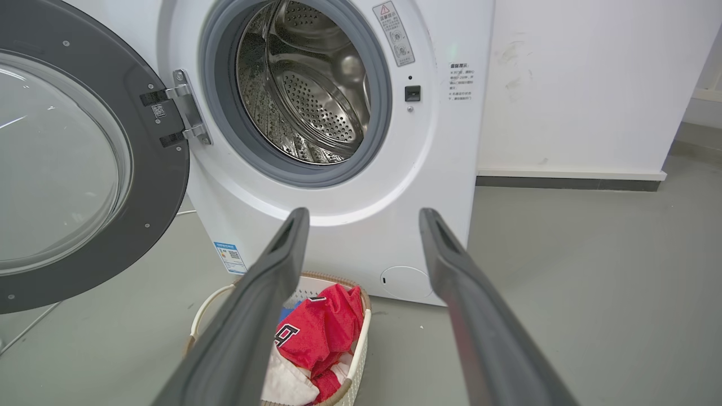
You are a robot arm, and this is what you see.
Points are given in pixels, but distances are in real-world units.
the spot at pixel [524, 87] ↔ the spot at pixel [408, 52] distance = 68.0 cm.
proximity winner the dark baseboard at [564, 182] vs the spot at pixel [168, 129] = The spot at pixel [168, 129].
d(the spot at pixel [168, 129], the dark baseboard at [564, 182]) = 118.0 cm.
how much farther the spot at pixel [524, 87] is than the spot at pixel [408, 52] = 48.4 cm.
